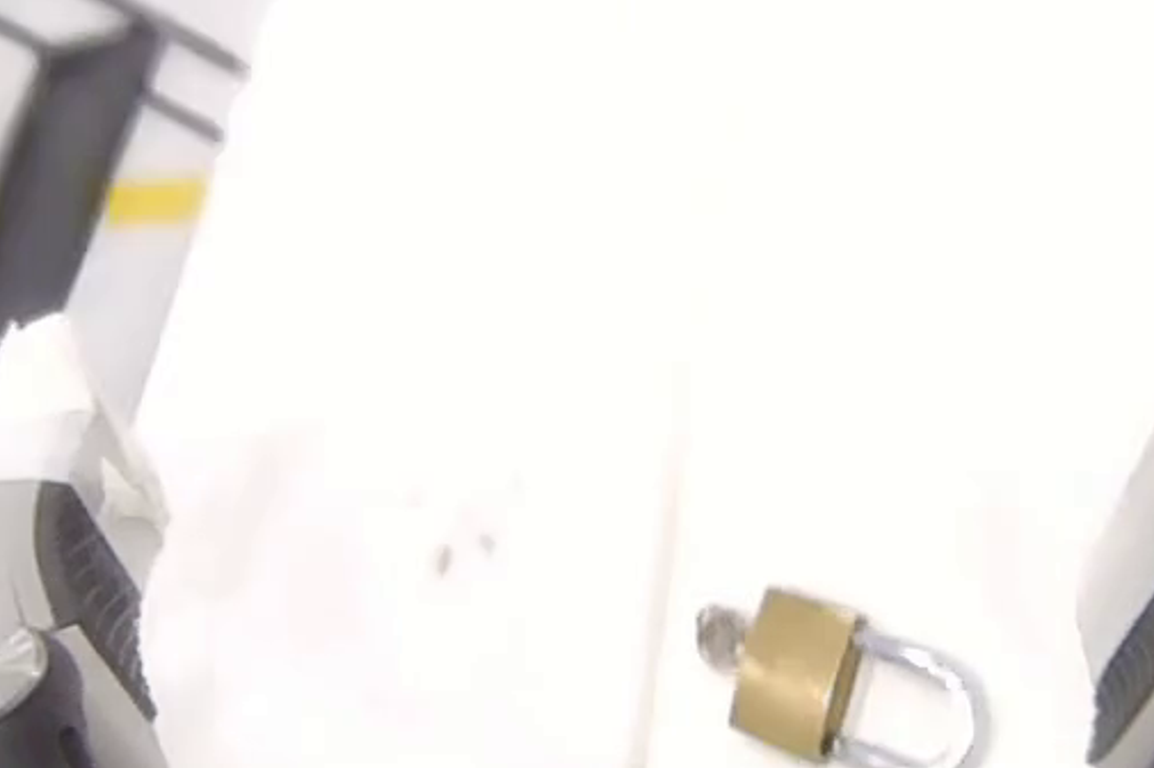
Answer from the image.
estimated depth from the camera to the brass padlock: 322 mm
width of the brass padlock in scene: 43 mm
